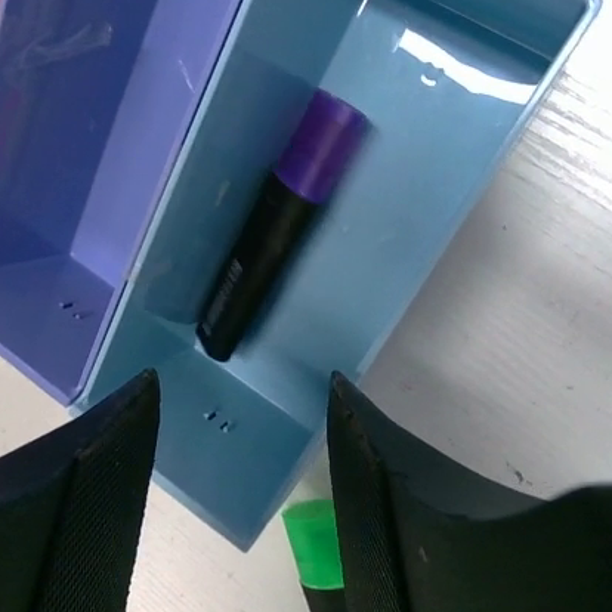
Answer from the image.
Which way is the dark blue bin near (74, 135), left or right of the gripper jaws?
Left
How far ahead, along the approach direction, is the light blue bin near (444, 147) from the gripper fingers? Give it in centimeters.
8.7 cm
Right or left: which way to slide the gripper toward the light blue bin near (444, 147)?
Right
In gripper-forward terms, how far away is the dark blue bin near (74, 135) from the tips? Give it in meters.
0.119 m
